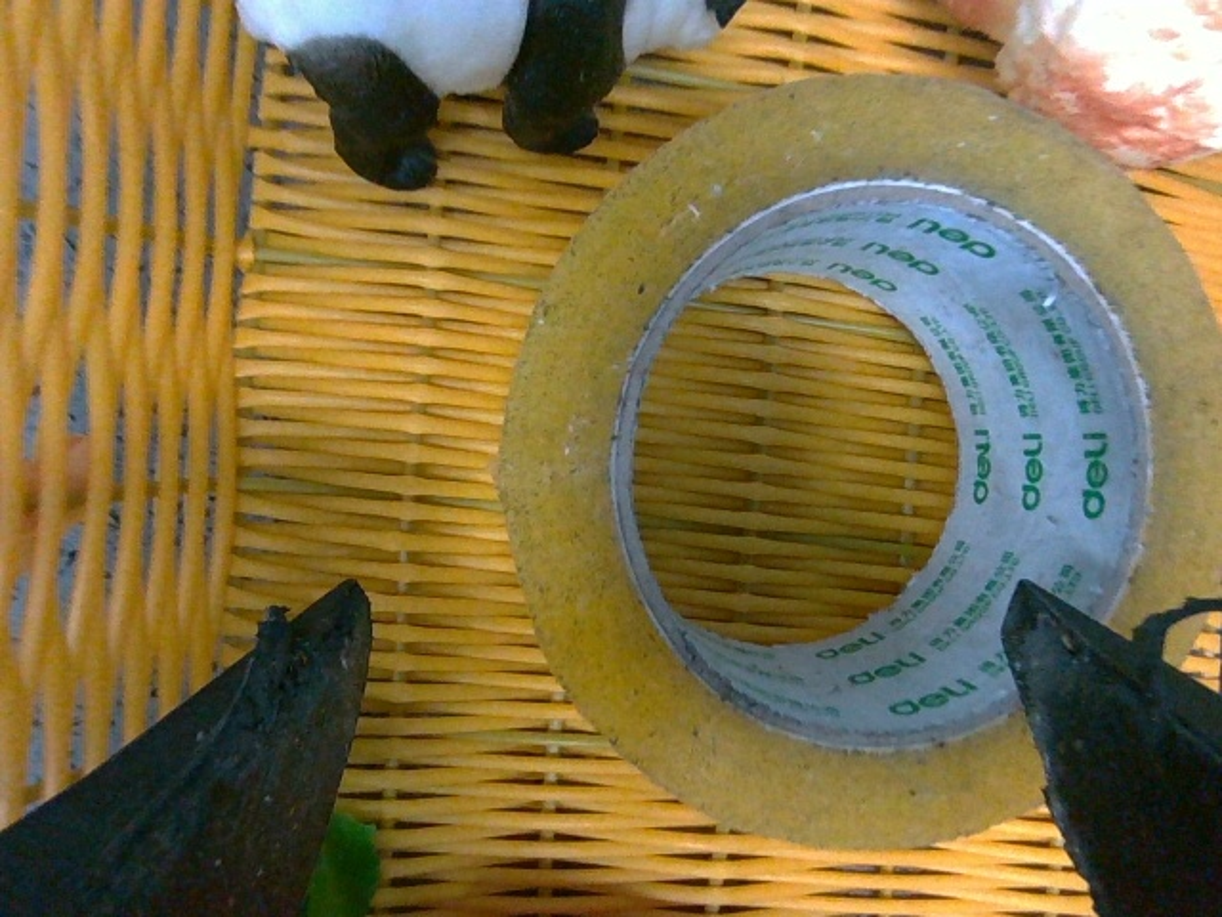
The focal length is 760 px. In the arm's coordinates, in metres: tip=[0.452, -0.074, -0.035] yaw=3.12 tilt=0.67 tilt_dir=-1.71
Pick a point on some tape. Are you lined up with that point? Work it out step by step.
Tape: pixel (568, 488)
Going straight down, the gripper lands at: (681, 606)
Offset right in the image ≈ -0.016 m
Offset up in the image ≈ 0.015 m
Image right, in the arm's axes = (cos(yaw), sin(yaw)) = (cos(3.12), sin(3.12)) = (-1.000, 0.022)
Image up, in the arm's axes = (-sin(yaw), cos(yaw)) = (-0.022, -1.000)
Move = offset right * image right + offset up * image up = -0.016 * (-1.000, 0.022) + 0.015 * (-0.022, -1.000) = (0.016, -0.015) m
New position = tip + move = (0.452, -0.074) + (0.016, -0.015) = (0.468, -0.089) m
Distance to move = sqrt(0.016^2 + (-0.015)^2) = 0.022 m
Lined up (within 0.02 m)? 0.022 >= 0.02, so no
